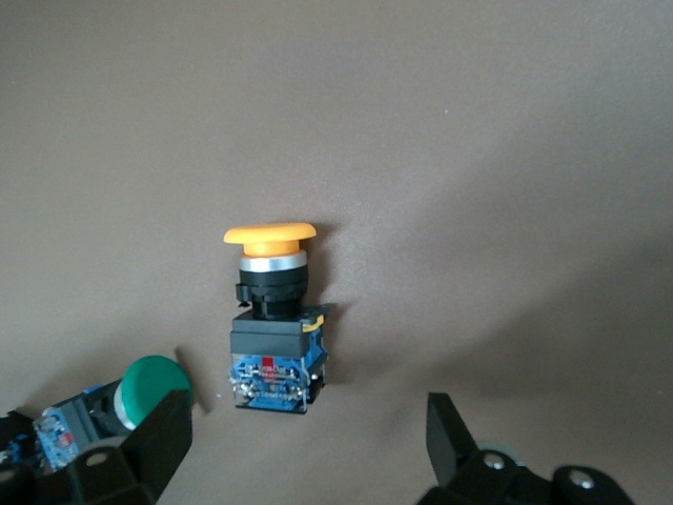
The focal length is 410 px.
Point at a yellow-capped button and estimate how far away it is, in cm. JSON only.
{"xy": [265, 241], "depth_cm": 15.8}
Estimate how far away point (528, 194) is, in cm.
16.4
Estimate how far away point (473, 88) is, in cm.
16.8
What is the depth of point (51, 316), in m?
0.235
